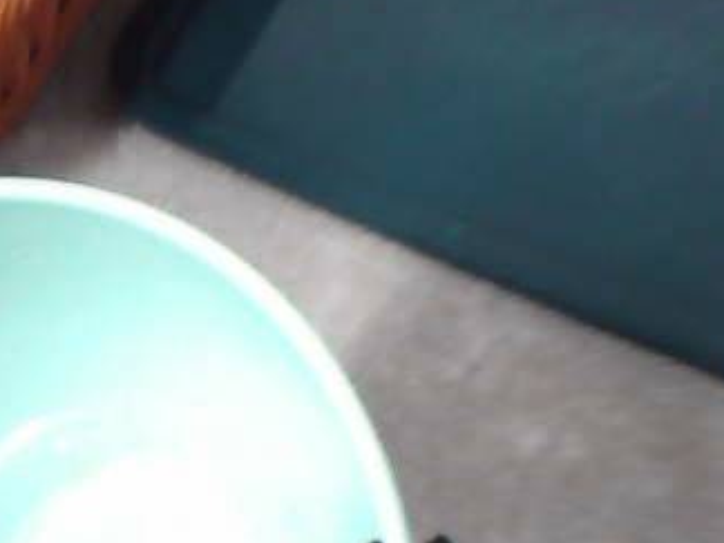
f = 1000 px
farther from camera: the point at column 687, row 425 than the teal-green bowl at column 10, row 515?
=> Yep.
How far is the point at column 137, row 311 away from the point at column 557, row 1, in mm?
=> 204
In the actual world, the teal-green bowl at column 10, row 515 is how far from the point at column 687, row 425, in mm?
=> 170
If you measured straight from the point at column 224, row 182 to the point at column 463, row 380 with a ruler, what would you get, in mm?
=> 98
Is the point at column 631, row 517 farther from the camera than the point at column 557, row 1, or is it the other way around?
=> point at column 557, row 1
How far is the point at column 463, row 380 from me, looking through this camera, in mm?
=> 276
Please tell me the depth of the point at column 497, row 86 as seen from the camera. In mm, please.
=> 305
How far does the point at column 631, row 517 sit from the point at column 497, row 86, in mm?
=> 133
